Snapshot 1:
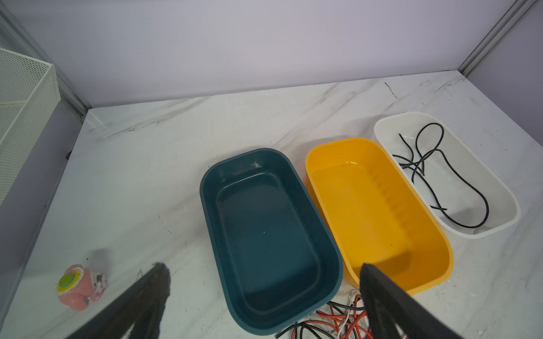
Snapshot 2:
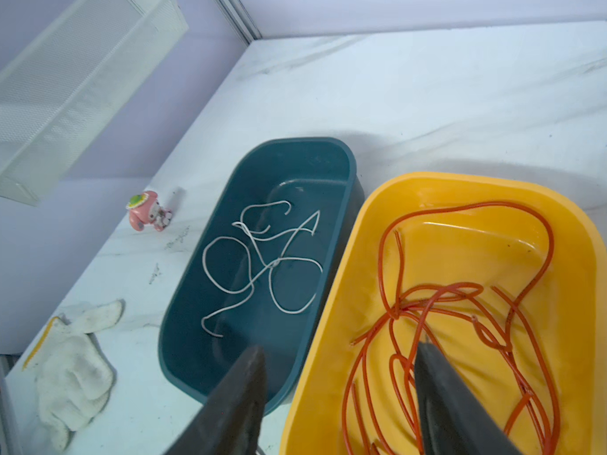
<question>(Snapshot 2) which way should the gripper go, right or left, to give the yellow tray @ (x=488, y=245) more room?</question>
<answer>Left</answer>
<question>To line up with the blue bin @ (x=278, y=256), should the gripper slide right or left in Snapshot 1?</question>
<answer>Right</answer>
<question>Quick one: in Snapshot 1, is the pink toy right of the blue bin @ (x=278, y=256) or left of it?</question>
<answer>Left</answer>
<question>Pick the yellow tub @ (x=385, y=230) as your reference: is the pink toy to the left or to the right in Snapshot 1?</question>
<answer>Left</answer>
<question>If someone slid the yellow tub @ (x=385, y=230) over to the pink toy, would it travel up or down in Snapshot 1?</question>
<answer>Down</answer>
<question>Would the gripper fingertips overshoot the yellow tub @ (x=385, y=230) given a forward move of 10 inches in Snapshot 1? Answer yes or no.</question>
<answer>Yes</answer>
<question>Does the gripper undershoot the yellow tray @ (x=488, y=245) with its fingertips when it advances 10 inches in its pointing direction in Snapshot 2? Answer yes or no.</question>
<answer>No</answer>
